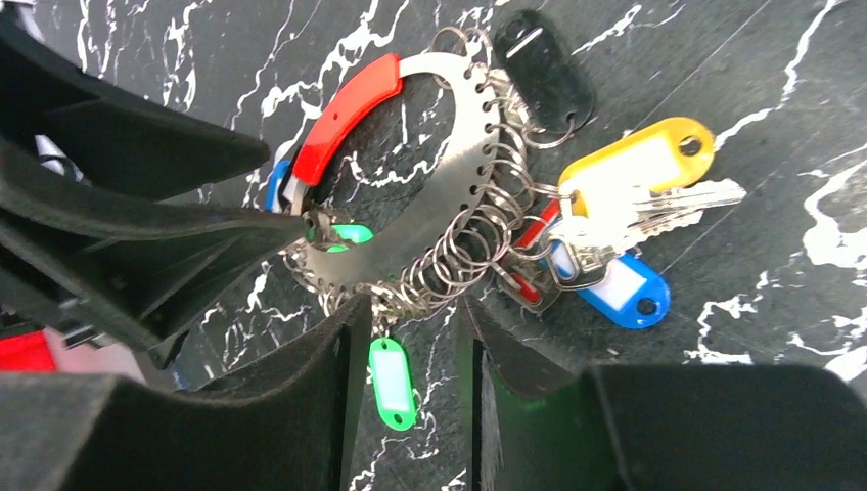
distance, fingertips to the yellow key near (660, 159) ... 3.6 inches
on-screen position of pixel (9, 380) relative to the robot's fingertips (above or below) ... below
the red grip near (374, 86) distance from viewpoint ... 7.7 inches
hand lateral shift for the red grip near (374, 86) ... left 0.7 inches
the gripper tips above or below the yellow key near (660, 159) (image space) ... below
